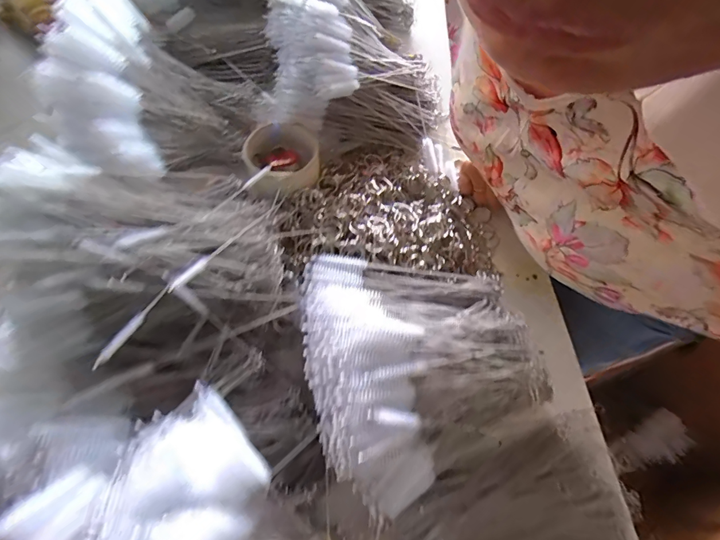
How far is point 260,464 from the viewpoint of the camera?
0.906ft

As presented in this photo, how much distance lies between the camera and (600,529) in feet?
1.175

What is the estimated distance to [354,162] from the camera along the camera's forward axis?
1.770ft

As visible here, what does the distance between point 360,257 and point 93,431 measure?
0.270 metres

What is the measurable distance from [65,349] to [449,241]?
1.240 ft

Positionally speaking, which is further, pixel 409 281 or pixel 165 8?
pixel 165 8

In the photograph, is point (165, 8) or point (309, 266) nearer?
point (309, 266)

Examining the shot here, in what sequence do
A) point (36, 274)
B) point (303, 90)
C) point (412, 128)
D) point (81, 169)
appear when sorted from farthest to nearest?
point (412, 128), point (303, 90), point (81, 169), point (36, 274)

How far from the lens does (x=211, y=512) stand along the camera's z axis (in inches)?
9.12

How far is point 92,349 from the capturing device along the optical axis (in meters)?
0.319

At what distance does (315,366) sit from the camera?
12.69 inches

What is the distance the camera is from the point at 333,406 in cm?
30.2

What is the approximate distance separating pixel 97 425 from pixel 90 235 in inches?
5.61

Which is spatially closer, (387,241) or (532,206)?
(532,206)

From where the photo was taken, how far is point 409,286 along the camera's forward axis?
1.404 ft

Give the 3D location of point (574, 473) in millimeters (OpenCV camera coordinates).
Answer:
(198, 188, 381)

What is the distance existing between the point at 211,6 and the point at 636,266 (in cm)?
68.8

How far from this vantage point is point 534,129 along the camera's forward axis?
0.801ft

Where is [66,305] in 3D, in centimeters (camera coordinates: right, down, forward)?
(-21.3, 2.6, 29.9)

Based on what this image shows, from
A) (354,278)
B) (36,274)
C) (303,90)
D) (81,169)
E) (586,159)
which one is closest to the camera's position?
(586,159)

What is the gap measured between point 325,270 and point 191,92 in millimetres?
334

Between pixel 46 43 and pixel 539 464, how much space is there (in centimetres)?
59.8

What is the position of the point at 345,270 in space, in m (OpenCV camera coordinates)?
(-0.014, 0.000, 0.413)
